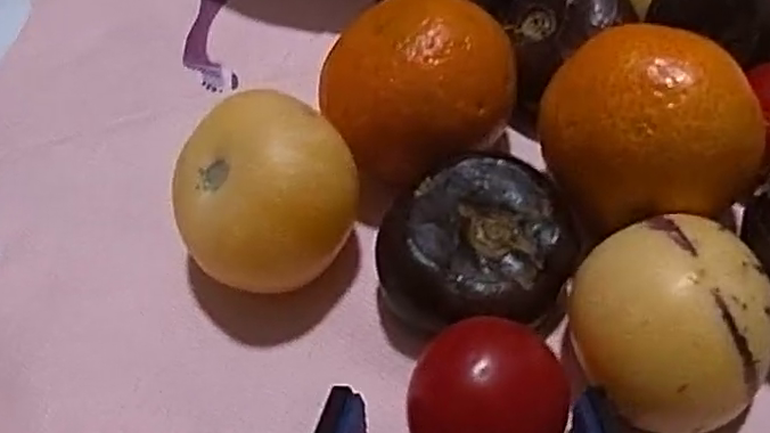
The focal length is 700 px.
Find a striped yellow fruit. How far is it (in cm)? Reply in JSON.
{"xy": [674, 326], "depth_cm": 10.9}
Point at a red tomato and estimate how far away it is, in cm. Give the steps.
Position in the image: (486, 418)
Edge pixels: (411, 380), (564, 431)
Span in pixels = √((564 - 411)² + (431 - 380)²) = 161 px
Physical span ≈ 2.6 cm
Depth = focal length × physical span / span in pixels = 700 × 2.6 / 161 = 11.3 cm
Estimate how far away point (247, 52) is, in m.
0.204
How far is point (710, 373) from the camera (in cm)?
10.8
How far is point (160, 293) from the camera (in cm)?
15.1
